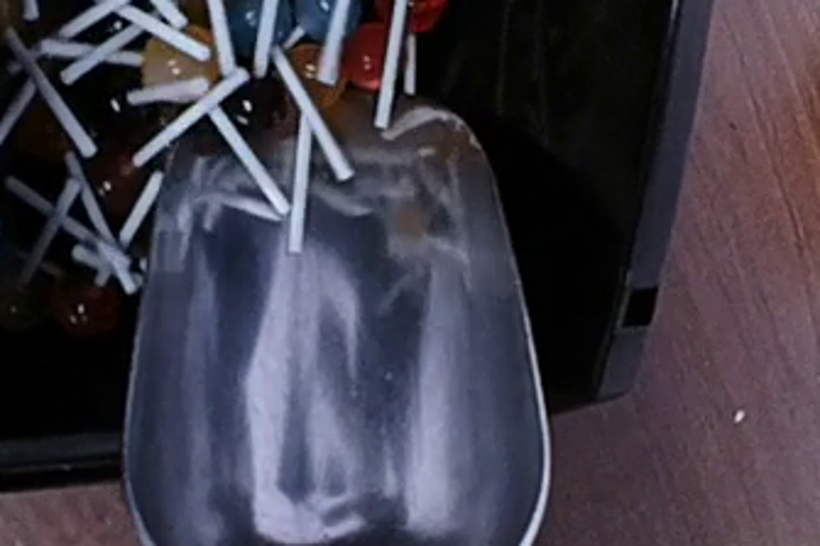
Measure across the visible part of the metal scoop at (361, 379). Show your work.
Real span ≈ 6.2 cm
Edge pixels: (128, 424), (532, 348)
Apparent span = √((532 − 128)² + (424 − 348)²) = 411 px
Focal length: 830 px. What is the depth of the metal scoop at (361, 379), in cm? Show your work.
Distance from the camera = focal length × real span ÷ apparent span = 830 × 6.2 ÷ 411 = 12.5 cm
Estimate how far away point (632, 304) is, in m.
0.132
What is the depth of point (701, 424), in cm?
25.0
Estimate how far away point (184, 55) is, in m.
0.146
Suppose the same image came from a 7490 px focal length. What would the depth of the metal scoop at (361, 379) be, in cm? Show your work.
Distance from the camera = focal length × real span ÷ apparent span = 7490 × 6.2 ÷ 411 = 113.0 cm
